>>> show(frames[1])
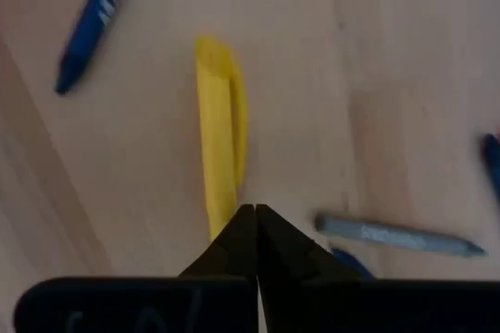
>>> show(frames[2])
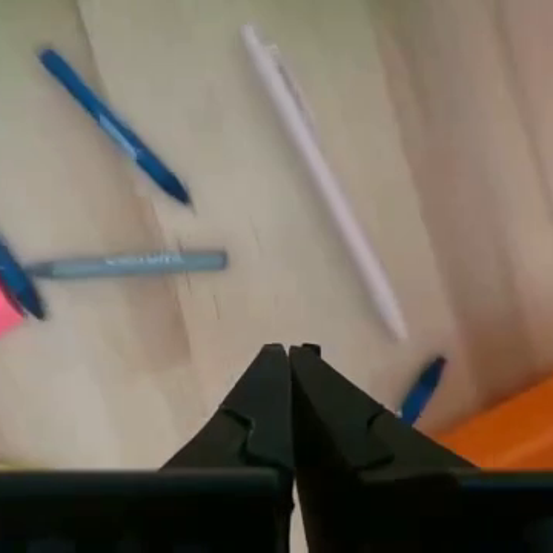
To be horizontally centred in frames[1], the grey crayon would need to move left.
